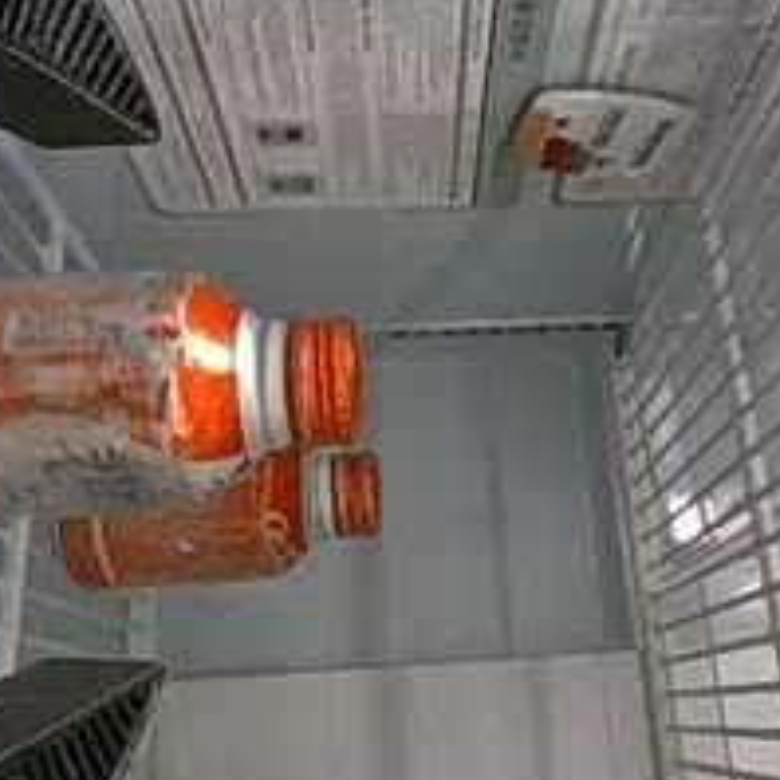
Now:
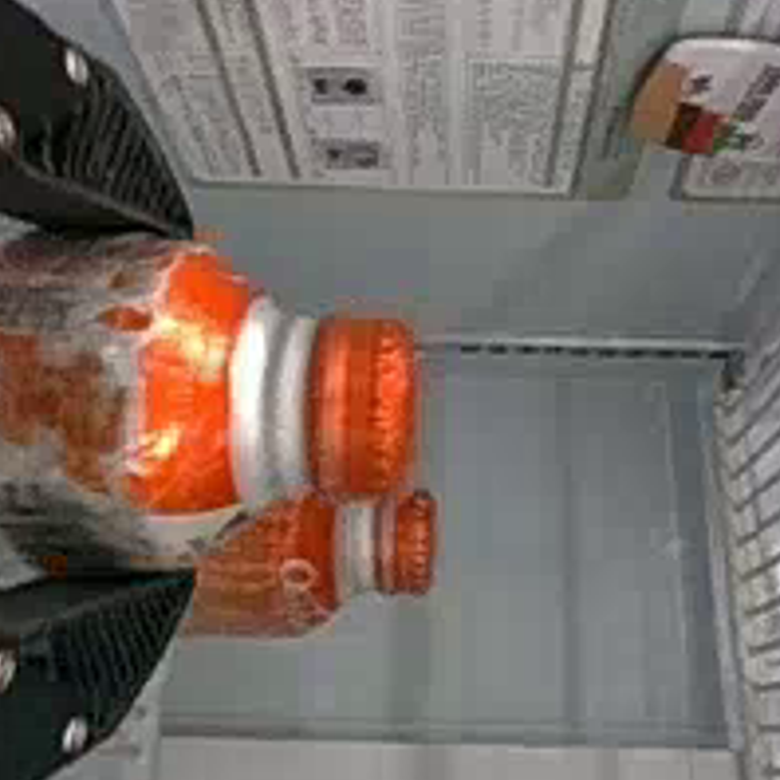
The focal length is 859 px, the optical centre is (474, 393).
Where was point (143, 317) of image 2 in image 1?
[174, 329]
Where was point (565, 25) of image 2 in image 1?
[454, 85]
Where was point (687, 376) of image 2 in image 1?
[586, 345]
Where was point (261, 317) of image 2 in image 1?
[249, 323]
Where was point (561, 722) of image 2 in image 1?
[498, 643]
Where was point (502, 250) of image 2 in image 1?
[420, 252]
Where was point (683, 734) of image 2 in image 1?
[599, 642]
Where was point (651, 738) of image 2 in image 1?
[572, 648]
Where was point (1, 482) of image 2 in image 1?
[87, 449]
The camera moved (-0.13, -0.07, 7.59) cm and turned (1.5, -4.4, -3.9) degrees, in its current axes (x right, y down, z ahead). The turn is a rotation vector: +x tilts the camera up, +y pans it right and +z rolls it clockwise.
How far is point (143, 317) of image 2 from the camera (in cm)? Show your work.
Same point in image 1: (174, 329)
Lens distortion: small
Corrected for the turn = (174, 329) rotated by (-1.5, 4.4, 3.9) degrees = (251, 335)
Parallax in x = 251 − 143 = 108 px
Pixels from centre = 251 − 474 = -223 px
Depth = (focal length × move right − pixels from centre × move ahead) / parallax = (859 × (-0.13) − (-223) × 7.59) / 108 = (-111.67 − (-1692.57)) / 108 = 1580.9 / 108 = 14.6 cm
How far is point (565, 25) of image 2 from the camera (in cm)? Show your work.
Same point in image 1: (454, 85)
Lens distortion: small
Corrected for the turn = (454, 85) rotated by (-1.5, 4.4, 3.9) degrees = (540, 111)
Parallax in y = 111 − 25 = 86 px
Pixels from centre = 111 − 393 = -282 px
Depth = (focal length × move down − pixels from centre × move ahead) / parallax = (859 × (-0.07) − (-282) × 7.59) / 86 = (-60.13 − (-2140.38)) / 86 = 2080.25 / 86 = 24.2 cm
